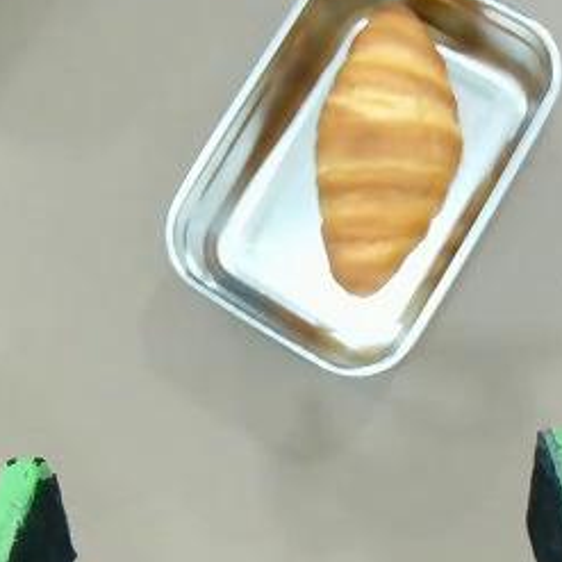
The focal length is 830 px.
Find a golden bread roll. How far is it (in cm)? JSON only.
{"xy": [390, 142], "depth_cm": 37.1}
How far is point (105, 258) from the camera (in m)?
0.45
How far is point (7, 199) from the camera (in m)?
0.46
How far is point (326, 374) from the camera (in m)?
0.42
